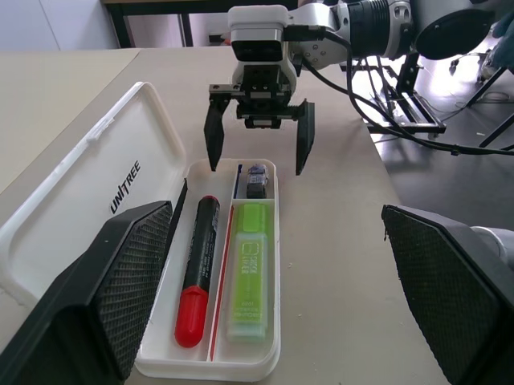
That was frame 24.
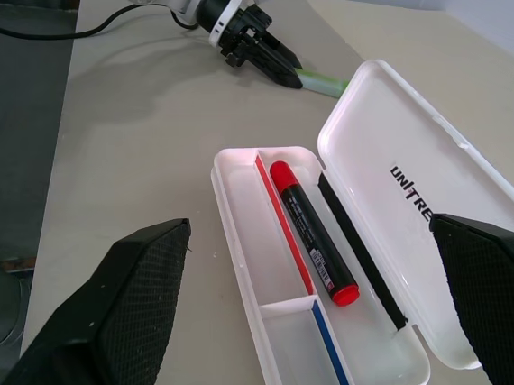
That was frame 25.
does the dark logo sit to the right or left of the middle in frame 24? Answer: Left.
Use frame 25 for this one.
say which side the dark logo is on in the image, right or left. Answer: Right.
